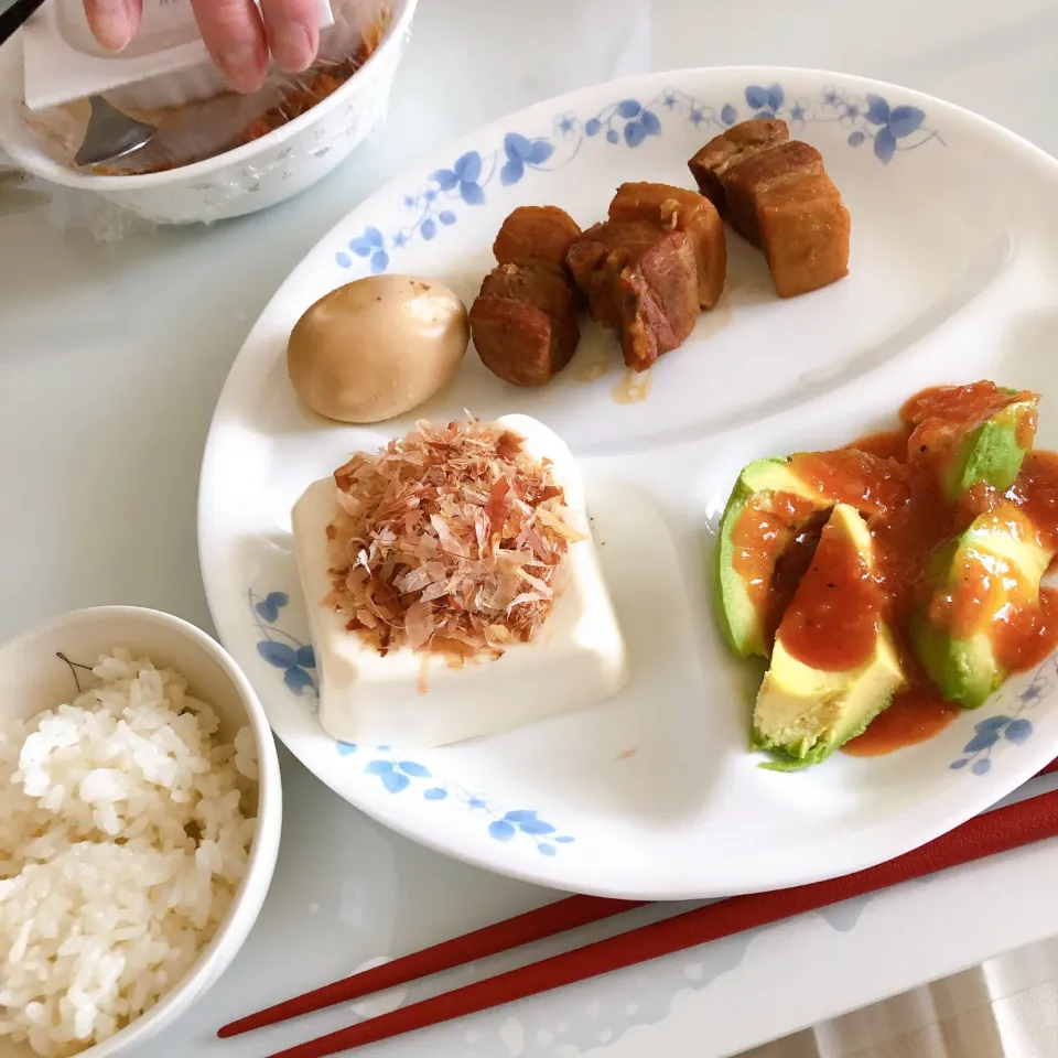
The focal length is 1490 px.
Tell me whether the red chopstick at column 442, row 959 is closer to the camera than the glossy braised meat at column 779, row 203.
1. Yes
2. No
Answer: 1
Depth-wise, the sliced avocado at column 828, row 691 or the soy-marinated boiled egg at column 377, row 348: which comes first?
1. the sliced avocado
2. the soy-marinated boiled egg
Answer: 1
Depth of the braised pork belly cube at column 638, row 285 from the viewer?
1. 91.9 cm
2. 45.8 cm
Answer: 2
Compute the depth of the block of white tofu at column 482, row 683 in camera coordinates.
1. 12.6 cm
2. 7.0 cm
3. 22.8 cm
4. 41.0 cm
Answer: 4
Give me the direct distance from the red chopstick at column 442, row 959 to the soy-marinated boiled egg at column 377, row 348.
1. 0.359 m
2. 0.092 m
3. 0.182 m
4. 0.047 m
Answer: 3
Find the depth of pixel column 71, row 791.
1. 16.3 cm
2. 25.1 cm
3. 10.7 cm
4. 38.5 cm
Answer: 4
